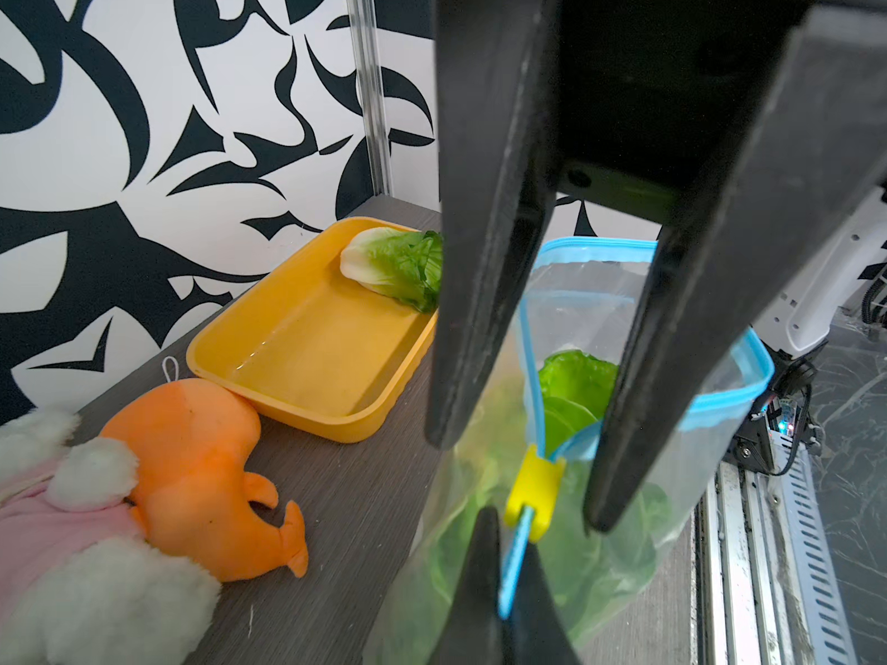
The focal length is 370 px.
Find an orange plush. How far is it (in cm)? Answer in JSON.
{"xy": [189, 426], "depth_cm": 33.9}
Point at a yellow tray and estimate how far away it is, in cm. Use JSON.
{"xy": [315, 345], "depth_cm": 53.0}
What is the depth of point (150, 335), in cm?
49.9
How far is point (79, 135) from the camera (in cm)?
39.3
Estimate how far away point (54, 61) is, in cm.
36.4
